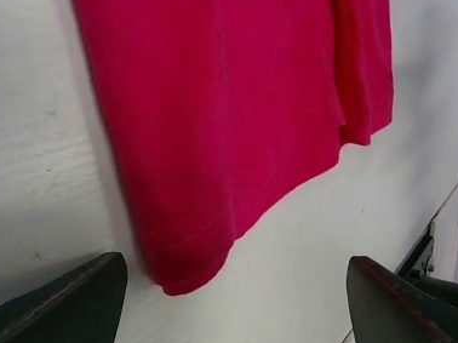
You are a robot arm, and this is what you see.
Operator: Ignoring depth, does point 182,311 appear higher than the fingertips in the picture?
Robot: no
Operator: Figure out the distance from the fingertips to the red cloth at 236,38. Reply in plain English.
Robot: roughly 8.7 cm
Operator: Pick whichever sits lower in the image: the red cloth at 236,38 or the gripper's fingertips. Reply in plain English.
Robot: In the image, the gripper's fingertips appear lower than the red cloth at 236,38.
